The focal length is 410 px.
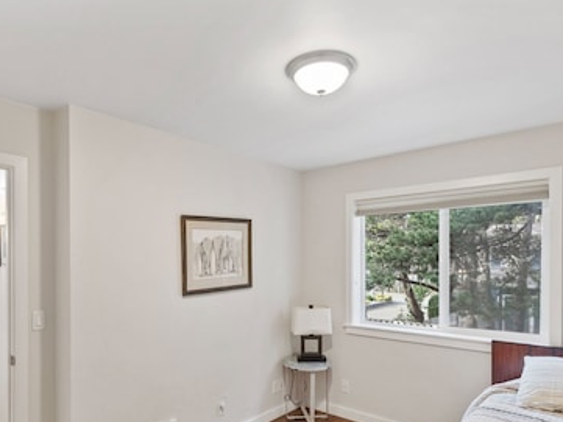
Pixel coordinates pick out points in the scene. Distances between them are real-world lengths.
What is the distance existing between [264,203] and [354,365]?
171 centimetres

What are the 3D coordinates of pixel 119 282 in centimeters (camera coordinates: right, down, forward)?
(-105, 47, 256)

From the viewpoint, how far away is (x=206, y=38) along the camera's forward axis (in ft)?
5.72

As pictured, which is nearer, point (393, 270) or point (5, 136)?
point (5, 136)

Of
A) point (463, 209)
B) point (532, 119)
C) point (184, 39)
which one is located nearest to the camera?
point (184, 39)

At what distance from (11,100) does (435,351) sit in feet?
11.2

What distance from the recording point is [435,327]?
3.47 metres

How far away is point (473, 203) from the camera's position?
10.6 ft

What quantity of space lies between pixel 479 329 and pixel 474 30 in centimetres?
237

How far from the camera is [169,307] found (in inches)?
112

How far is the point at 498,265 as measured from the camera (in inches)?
128

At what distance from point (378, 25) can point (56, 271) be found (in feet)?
7.06

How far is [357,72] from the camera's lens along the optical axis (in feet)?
6.83

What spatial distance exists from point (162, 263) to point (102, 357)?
2.43 ft

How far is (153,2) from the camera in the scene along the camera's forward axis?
150cm

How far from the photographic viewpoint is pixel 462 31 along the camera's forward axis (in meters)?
1.76

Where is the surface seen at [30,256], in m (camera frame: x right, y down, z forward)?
(-1.49, 0.27, 2.32)

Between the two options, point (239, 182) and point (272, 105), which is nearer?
point (272, 105)

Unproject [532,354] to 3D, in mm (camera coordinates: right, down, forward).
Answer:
(1684, 982, 2795)

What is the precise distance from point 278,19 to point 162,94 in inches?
36.8

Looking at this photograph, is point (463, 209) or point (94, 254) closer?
point (94, 254)

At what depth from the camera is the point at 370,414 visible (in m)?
3.54

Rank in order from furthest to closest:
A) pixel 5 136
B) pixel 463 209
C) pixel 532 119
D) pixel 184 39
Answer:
pixel 463 209
pixel 532 119
pixel 5 136
pixel 184 39
